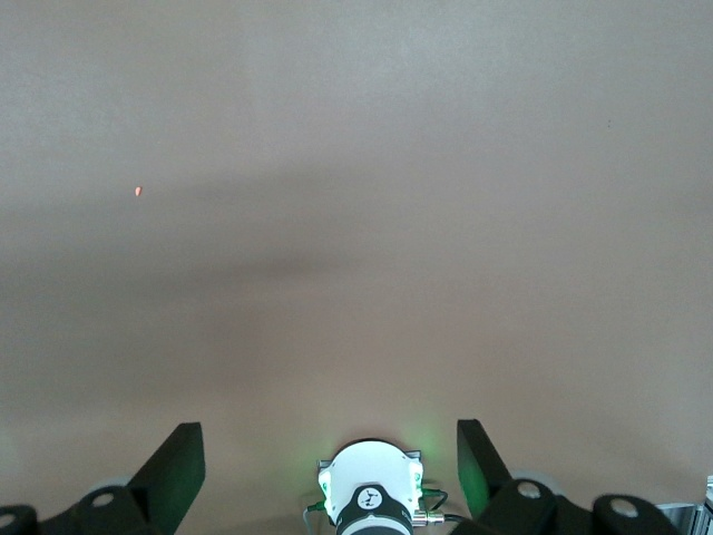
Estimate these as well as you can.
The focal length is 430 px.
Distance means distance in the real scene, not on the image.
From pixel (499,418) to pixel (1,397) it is 851 mm.
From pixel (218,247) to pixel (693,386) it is 827 mm.
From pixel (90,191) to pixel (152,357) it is 274 mm.
